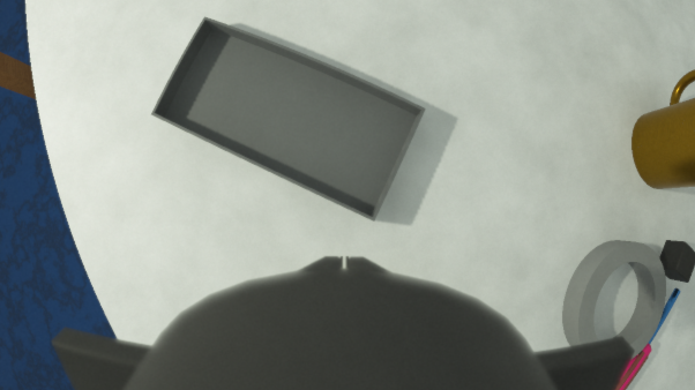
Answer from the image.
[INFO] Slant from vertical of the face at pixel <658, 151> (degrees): 0
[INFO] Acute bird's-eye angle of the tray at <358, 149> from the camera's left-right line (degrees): 25
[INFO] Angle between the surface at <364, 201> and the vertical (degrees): 90
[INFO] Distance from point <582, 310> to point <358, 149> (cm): 21.2
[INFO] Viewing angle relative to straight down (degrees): 2
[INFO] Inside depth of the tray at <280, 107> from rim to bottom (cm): 1.7
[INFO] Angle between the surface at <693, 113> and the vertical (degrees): 0
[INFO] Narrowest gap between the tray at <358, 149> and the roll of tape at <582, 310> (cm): 17.1
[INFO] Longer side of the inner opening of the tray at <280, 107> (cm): 17.3
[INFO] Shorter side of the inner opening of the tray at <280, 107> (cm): 7.9
